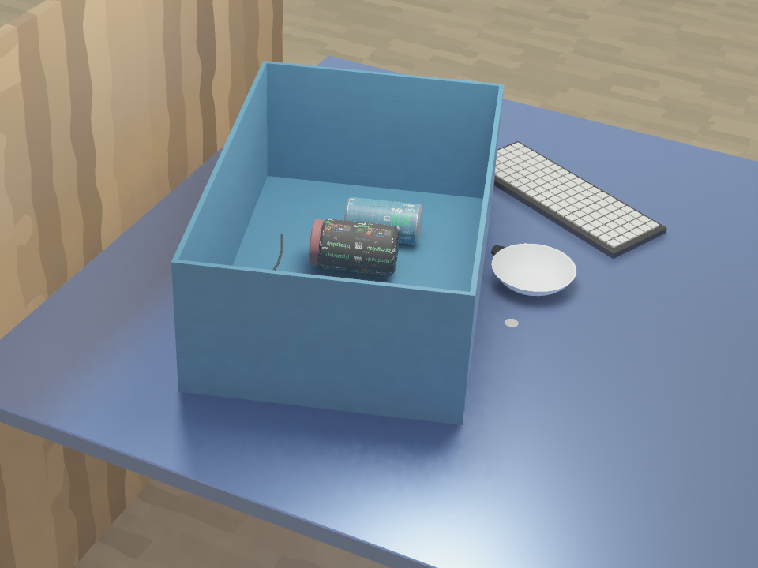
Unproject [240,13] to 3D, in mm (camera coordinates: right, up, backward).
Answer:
(-265, 518, -2688)

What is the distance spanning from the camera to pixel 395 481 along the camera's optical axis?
1.84 meters

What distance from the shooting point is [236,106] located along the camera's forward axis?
2.78 m

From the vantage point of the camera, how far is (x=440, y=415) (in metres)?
1.93

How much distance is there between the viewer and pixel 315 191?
241.1 centimetres

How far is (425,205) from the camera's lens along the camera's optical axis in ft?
7.83

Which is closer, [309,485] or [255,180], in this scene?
[309,485]

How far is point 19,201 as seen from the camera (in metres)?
2.19

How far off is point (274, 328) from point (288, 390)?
4.22 inches

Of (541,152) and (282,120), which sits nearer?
(282,120)

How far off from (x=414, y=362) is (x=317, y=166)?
64.0 cm

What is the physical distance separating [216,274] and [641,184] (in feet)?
3.09

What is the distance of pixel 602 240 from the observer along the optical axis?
2.30 metres

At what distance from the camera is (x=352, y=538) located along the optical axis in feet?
5.75

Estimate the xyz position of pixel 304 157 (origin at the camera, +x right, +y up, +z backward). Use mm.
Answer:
(-128, 218, -2414)

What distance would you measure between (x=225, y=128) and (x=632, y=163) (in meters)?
0.80

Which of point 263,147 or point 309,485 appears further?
point 263,147
